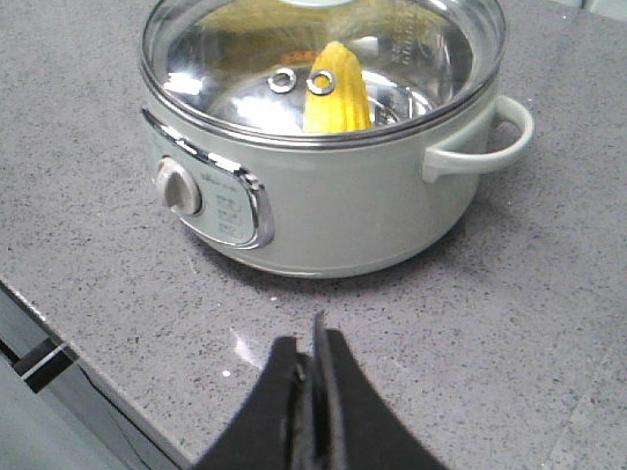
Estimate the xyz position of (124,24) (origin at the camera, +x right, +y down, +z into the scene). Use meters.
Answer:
(-0.221, -0.245, 0.660)

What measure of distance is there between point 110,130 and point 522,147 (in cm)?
37.5

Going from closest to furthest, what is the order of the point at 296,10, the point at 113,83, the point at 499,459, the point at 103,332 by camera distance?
the point at 499,459
the point at 296,10
the point at 103,332
the point at 113,83

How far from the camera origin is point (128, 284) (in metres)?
0.411

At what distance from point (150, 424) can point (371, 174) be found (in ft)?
0.647

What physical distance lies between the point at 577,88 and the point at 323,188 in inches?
14.37

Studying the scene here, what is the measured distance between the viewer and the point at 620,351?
0.371 meters

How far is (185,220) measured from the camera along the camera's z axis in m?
0.378

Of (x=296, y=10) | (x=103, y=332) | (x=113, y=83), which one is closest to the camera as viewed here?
(x=296, y=10)

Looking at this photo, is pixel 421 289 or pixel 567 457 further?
pixel 421 289

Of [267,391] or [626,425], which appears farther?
[626,425]

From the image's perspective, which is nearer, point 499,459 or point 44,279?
point 499,459

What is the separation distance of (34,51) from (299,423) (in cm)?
66.2

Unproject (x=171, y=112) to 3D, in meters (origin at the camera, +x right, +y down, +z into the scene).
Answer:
(-0.083, -0.072, 0.331)

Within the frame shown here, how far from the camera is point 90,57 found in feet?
2.017

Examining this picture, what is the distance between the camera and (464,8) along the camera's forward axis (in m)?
0.389

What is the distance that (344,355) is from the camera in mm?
102

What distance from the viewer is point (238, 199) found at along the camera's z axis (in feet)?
1.076

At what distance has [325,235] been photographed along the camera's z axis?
34.7cm

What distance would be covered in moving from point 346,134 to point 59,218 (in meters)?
0.274

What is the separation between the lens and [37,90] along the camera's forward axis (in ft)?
1.886

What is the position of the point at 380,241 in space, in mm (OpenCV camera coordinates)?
(42, 4, 359)

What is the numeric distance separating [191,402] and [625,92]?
48.7 centimetres
